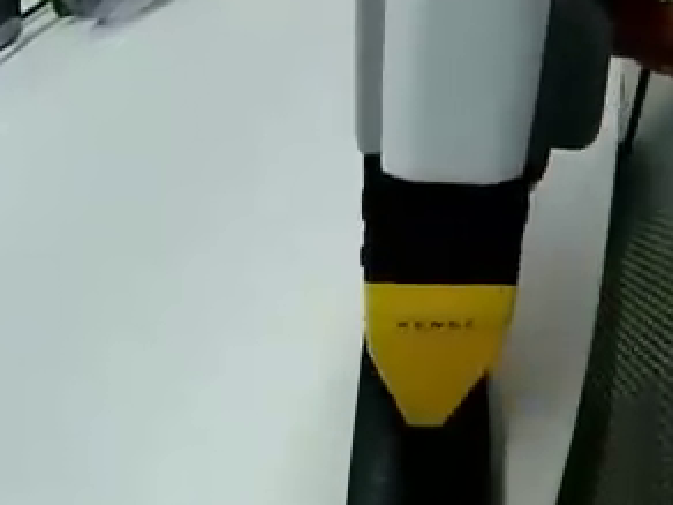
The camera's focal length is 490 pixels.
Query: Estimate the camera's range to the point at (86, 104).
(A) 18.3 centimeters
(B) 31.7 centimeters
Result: B
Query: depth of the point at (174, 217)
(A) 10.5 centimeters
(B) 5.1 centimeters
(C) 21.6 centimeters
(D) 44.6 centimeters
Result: C
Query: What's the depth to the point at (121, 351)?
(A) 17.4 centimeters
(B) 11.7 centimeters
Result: A
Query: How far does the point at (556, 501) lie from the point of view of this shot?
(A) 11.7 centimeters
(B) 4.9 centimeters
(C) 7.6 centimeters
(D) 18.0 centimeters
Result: A
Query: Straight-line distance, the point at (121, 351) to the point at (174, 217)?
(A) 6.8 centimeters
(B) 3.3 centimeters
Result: A
